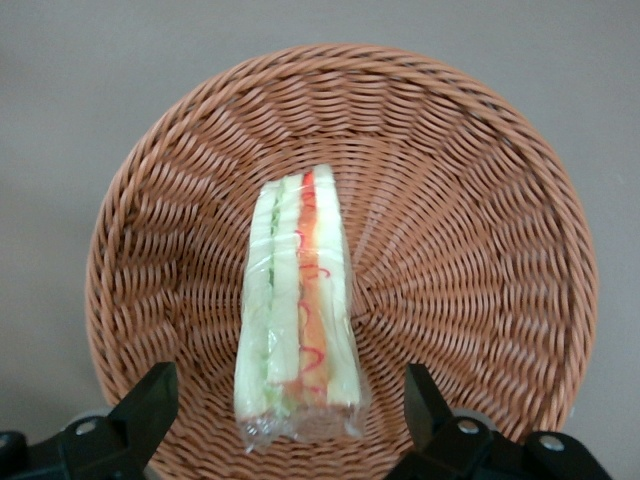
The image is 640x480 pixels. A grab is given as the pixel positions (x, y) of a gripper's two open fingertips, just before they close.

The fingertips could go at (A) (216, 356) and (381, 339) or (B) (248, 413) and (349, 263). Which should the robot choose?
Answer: A

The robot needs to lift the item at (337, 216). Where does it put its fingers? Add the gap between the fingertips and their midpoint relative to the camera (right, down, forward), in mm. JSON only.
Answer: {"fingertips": [[227, 334], [371, 330]], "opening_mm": 66, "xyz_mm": [-11, 40, 178]}

